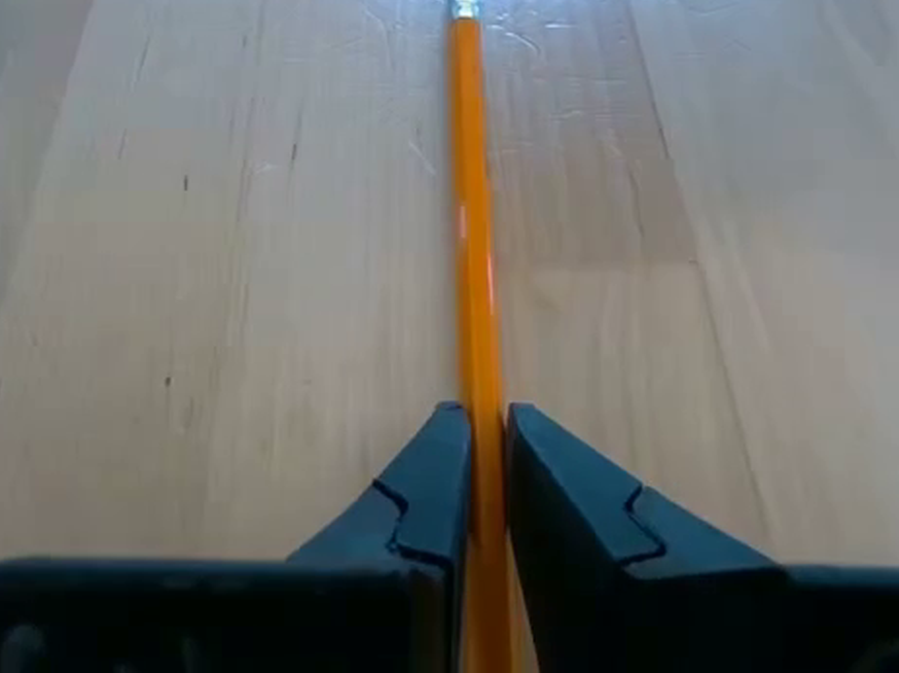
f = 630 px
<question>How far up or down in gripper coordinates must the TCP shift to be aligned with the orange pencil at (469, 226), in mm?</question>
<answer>35 millimeters up.</answer>
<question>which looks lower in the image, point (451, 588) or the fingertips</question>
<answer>Point (451, 588).</answer>
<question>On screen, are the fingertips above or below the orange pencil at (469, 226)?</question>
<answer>Below.</answer>
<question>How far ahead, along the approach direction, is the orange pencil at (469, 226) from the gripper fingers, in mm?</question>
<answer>About 13 millimeters.</answer>
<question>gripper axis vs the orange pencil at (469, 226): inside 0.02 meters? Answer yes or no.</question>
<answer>no</answer>
